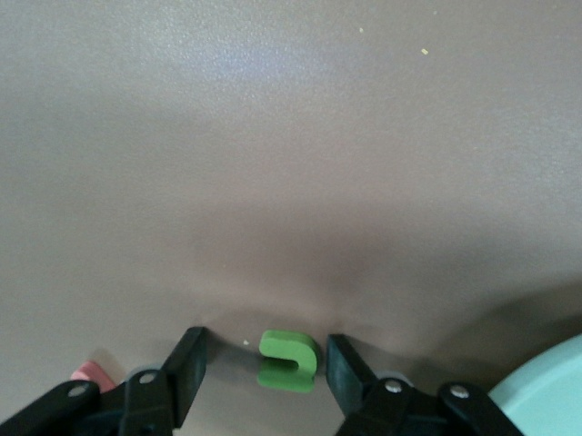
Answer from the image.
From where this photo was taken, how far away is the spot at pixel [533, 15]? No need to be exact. 5 in
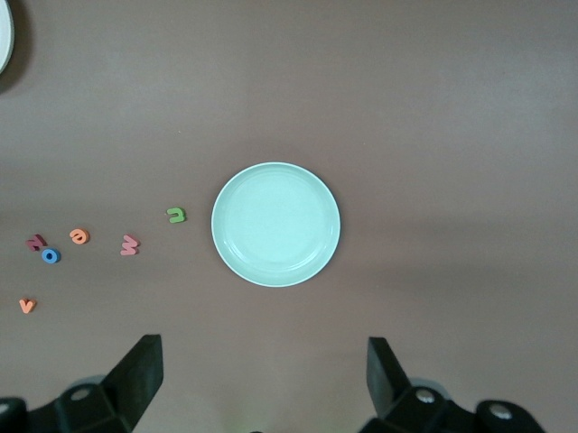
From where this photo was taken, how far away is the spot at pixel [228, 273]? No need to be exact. 23 in
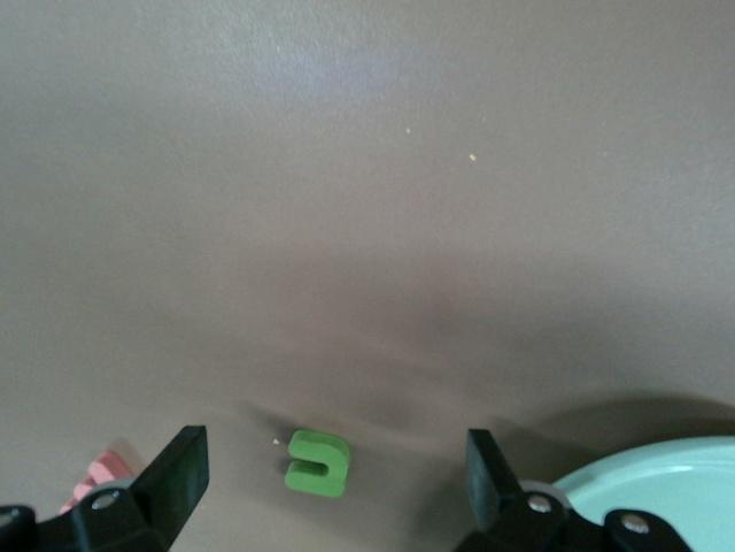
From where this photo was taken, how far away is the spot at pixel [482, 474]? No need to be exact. 5 in
